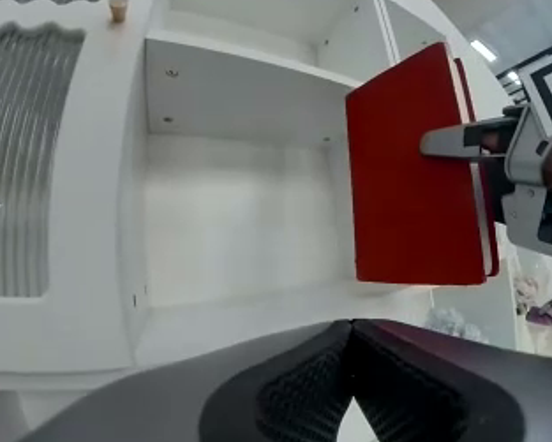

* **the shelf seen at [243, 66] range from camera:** 12.2 inches.
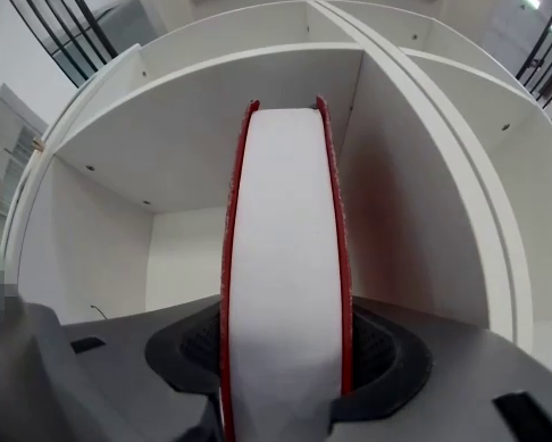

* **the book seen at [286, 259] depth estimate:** 2.7 inches.
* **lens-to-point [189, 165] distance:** 8.1 inches.
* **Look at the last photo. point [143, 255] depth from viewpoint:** 12.4 inches.
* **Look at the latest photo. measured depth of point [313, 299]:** 2.5 inches.
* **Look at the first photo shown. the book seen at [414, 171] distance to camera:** 10.0 inches.
